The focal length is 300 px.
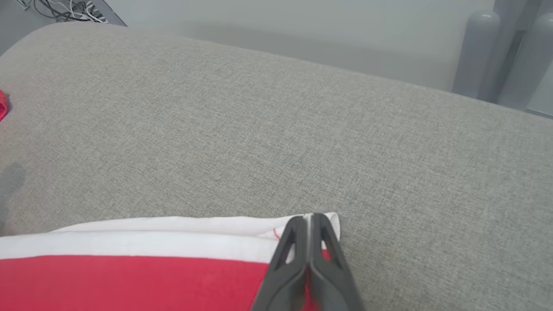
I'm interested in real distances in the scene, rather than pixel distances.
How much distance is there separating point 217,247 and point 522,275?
17.3 centimetres

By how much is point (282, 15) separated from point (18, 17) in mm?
1926

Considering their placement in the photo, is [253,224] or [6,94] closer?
[253,224]

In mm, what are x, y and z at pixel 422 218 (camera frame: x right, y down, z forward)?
(92, 39, 179)

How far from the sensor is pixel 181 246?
180 mm

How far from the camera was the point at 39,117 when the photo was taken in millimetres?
329

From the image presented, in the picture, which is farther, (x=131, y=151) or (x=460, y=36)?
(x=460, y=36)

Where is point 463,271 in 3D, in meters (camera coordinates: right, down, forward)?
(0.105, 0.066, 0.156)

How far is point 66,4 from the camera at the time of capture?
1540 mm

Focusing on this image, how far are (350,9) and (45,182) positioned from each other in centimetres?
42.4

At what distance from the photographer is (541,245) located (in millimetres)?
155

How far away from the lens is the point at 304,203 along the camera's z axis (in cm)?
20.1

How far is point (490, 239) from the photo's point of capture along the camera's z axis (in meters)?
0.162

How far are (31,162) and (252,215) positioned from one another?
0.231m

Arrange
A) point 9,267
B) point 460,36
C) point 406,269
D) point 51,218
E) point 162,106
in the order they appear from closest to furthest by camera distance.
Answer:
point 406,269, point 9,267, point 51,218, point 162,106, point 460,36

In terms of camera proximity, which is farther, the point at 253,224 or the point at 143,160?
the point at 143,160

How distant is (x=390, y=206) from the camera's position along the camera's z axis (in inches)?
7.37

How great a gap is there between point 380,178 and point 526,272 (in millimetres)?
99

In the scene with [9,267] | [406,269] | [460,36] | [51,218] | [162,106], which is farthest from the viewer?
[460,36]

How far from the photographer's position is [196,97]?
291 mm

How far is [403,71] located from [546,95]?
0.655 ft

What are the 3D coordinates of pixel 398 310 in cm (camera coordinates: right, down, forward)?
(6.6, 8.4, 15.2)

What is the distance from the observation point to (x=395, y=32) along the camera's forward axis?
42.6 cm
